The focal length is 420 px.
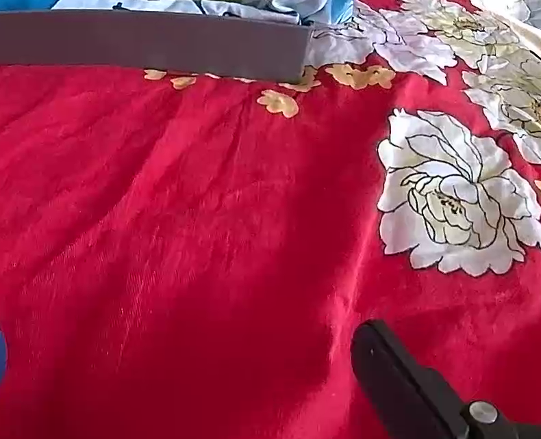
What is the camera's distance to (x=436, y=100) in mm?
234

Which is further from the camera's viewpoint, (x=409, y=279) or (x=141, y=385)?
(x=409, y=279)

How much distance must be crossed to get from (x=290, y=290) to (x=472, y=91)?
0.732ft

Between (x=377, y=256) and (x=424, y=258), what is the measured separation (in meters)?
0.021

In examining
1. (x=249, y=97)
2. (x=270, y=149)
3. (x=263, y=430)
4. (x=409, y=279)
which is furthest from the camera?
(x=249, y=97)

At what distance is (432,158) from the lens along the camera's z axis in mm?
200

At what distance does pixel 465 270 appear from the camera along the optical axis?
0.520ft

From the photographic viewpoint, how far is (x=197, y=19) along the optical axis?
21.0cm

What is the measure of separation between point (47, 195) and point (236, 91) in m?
0.117

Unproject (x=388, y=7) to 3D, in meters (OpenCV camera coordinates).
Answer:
(0.120, -0.195, 0.352)

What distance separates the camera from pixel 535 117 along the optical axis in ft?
0.880

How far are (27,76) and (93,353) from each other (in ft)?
0.585

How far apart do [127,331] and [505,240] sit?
0.528 feet

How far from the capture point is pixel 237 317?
5.21 inches

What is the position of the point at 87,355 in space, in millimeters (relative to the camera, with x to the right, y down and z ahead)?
(-54, 42, 115)

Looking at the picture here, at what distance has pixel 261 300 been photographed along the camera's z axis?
0.138m

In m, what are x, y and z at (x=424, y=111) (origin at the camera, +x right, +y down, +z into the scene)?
(0.089, -0.058, 0.222)

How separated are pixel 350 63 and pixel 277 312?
0.182 metres

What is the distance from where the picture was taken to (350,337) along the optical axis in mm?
135

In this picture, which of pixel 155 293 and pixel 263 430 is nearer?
pixel 263 430

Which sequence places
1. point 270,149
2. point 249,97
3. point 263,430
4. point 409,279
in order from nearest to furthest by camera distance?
point 263,430, point 409,279, point 270,149, point 249,97

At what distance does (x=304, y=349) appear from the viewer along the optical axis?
12.7 centimetres

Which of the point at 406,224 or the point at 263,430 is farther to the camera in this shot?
the point at 406,224
